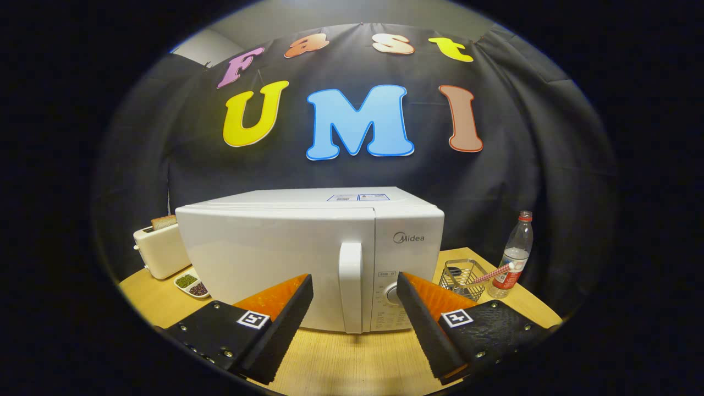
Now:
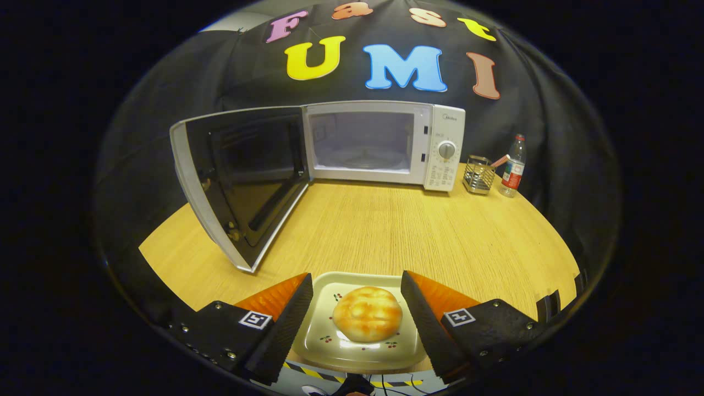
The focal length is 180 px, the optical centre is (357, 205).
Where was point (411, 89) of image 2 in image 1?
[366, 156]
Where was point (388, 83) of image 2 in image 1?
[335, 151]
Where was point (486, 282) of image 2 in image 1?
out of view
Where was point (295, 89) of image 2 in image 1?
[231, 155]
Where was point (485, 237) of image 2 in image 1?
out of view
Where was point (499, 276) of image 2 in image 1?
out of view
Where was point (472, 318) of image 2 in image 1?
on the gripper
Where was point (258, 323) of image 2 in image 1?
on the gripper
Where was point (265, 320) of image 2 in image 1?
on the gripper
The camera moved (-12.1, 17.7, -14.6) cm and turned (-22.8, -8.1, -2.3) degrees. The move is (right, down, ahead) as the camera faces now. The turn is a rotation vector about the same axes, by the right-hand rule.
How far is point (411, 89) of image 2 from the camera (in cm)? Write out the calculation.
In image 1: (366, 156)
Lens distortion: too large to triangulate
Depth by eye: about 57.3 cm
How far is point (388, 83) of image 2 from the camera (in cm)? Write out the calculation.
In image 1: (335, 151)
Lens distortion: too large to triangulate
Depth by eye: about 59.0 cm
